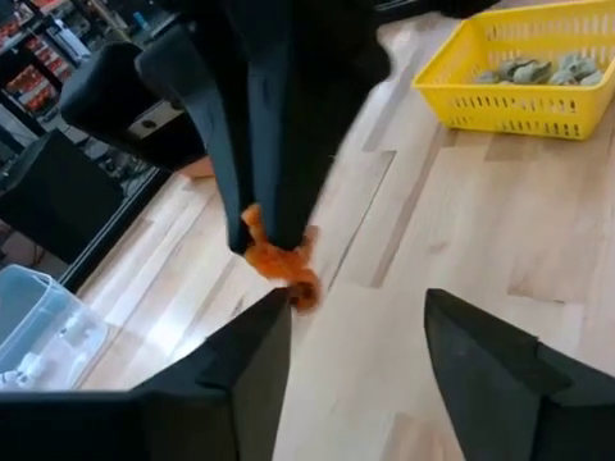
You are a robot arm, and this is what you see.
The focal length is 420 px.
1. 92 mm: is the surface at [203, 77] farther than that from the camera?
Yep.
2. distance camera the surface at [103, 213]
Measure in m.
2.594
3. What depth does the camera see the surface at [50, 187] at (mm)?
2292
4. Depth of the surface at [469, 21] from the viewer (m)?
0.389
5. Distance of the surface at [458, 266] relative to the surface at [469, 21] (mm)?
250
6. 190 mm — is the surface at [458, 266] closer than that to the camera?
Nope.
